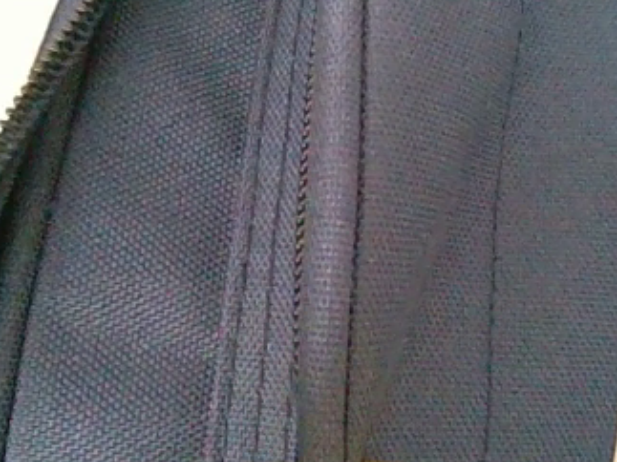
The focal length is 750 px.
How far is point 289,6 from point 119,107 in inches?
1.16

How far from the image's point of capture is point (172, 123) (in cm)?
11.3

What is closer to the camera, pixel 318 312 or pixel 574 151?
pixel 318 312

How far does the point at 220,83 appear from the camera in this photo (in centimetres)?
11.2

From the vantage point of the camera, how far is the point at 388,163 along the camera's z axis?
0.090 m

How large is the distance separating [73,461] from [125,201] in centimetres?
3.7

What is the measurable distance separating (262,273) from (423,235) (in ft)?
0.074

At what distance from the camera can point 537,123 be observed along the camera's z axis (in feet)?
0.359

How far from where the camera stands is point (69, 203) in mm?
111

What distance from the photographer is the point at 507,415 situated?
0.339 feet

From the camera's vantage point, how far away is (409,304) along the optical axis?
96 millimetres

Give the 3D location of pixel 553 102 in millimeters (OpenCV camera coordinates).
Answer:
(36, -19, 110)

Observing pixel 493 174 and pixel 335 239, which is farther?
pixel 493 174

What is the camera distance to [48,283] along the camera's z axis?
0.357ft

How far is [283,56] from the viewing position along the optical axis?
0.108 metres

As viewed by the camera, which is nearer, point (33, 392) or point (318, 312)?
point (318, 312)

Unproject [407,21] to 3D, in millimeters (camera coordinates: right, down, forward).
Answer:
(12, -26, 93)

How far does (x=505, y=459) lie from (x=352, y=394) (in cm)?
3.2

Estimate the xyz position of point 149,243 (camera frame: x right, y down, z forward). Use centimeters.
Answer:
(-2.3, 0.2, 11.0)

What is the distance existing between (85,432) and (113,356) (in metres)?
0.011
